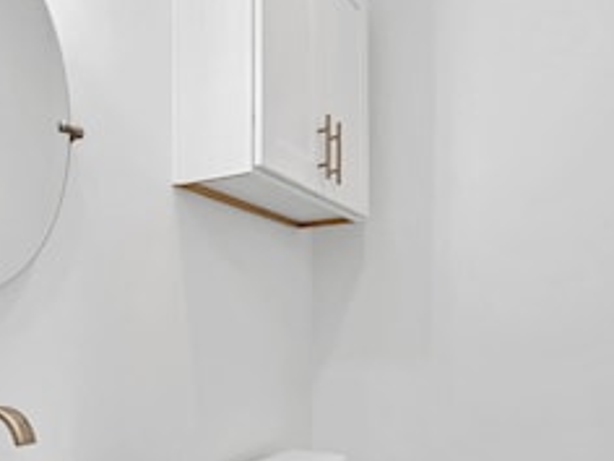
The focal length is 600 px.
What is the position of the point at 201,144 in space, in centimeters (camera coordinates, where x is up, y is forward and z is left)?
(18, 147, 26)

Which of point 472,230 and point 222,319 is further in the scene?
point 472,230

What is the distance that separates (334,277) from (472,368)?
540 mm

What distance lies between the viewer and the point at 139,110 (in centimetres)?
140

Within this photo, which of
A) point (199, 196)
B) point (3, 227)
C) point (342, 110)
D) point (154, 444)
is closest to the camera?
point (3, 227)

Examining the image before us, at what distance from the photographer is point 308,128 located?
166 cm

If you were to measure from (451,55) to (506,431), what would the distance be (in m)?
1.17

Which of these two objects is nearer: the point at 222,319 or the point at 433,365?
the point at 222,319

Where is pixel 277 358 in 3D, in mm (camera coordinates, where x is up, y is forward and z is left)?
(-418, 1863, 106)

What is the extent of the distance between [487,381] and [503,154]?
0.68 m

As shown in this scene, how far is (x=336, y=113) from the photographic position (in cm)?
185

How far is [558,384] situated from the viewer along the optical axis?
5.86 feet

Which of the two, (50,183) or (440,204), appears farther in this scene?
(440,204)

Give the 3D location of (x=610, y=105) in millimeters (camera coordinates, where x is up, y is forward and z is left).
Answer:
(302, 1885, -806)

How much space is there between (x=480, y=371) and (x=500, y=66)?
2.99 feet

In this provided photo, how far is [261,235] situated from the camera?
184 centimetres

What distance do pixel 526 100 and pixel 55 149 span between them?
1.40 metres

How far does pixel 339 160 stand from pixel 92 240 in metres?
0.82

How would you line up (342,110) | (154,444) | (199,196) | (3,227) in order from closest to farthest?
(3,227) < (154,444) < (199,196) < (342,110)

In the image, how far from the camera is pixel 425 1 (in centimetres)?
216

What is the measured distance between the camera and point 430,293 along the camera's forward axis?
6.49ft

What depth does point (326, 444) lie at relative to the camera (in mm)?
1999

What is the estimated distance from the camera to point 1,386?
952mm
